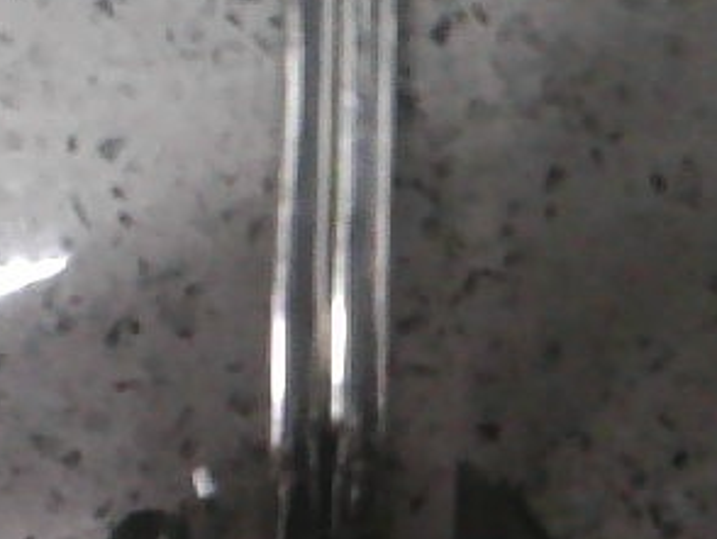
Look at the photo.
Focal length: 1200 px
What is the distance between the spot at pixel (474, 476) and the spot at pixel (676, 71), measured point to point?
a: 4.6 centimeters b: 3.1 centimeters c: 2.1 centimeters
=> a
In the actual world, the spot at pixel (164, 154) is how far from the spot at pixel (369, 347)?
a: 2.9 centimeters b: 10.2 centimeters c: 19.3 centimeters d: 5.4 centimeters
=> a
Does the gap between the lens and the spot at pixel (647, 184) exceed 5 centimeters?
a: No b: Yes
=> b
Under 28 centimeters from the camera, the spot at pixel (474, 476)?
a: No b: Yes
=> b
In this image, is the spot at pixel (84, 59) over 5 centimeters away from the camera?
a: Yes b: No
=> a
